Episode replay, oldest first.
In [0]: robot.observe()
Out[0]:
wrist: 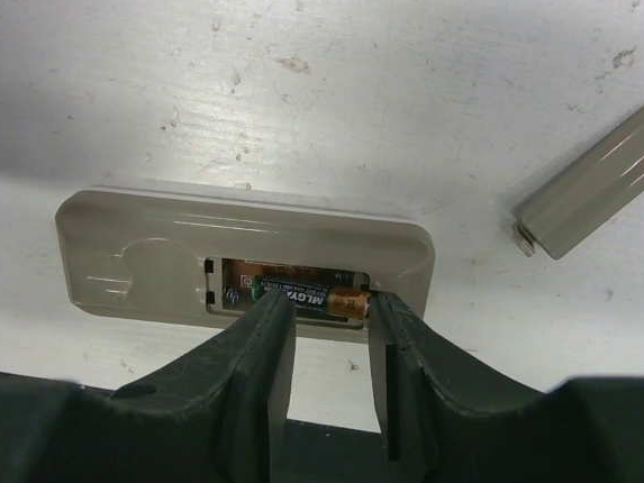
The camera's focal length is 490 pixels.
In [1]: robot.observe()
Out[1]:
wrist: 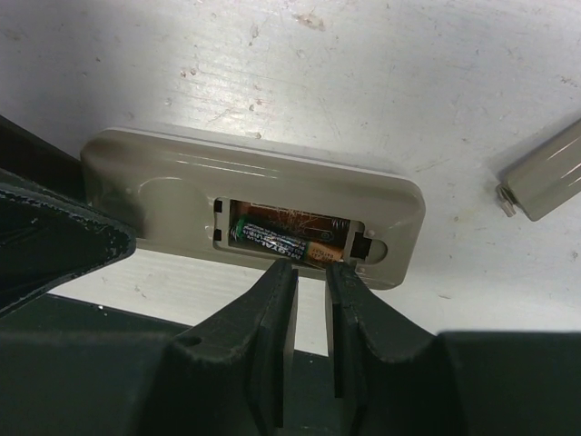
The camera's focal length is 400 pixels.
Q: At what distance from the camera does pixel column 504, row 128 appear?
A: 14 cm.
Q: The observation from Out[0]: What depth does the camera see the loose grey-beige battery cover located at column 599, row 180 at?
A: 16 cm.
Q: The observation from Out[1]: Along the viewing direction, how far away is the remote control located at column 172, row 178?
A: 15 cm.
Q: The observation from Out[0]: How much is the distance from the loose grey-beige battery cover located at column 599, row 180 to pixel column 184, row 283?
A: 14 cm.
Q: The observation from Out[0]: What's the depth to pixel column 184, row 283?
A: 17 cm.
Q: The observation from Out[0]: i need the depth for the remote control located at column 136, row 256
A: 17 cm.
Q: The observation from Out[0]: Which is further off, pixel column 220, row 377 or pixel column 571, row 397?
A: Pixel column 220, row 377.
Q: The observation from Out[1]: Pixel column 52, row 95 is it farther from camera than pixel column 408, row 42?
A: Yep.
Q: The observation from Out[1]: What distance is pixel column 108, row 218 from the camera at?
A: 14 cm.
